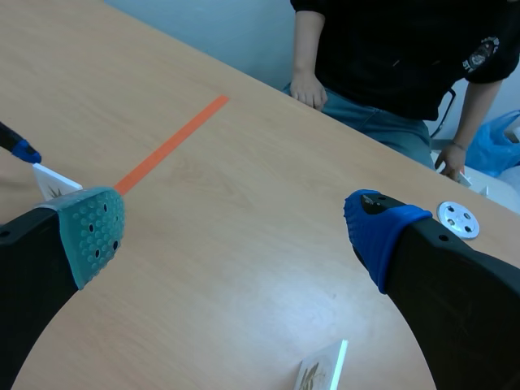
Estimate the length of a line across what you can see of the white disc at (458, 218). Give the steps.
True size ≈ 7.9 cm
Endpoints: (440, 204), (477, 234)
Size in the image = √((477 − 440)² + (234 − 204)²) = 48 px
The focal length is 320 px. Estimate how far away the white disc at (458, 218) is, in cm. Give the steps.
Depth = focal length × true size ÷ size in the image = 320 × 7.9 ÷ 48 = 52.7 cm
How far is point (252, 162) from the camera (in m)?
0.523
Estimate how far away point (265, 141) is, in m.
0.563
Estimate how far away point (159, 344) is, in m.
0.329
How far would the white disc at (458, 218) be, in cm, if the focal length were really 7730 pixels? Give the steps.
Depth = focal length × true size ÷ size in the image = 7730 × 7.9 ÷ 48 = 1272.2 cm
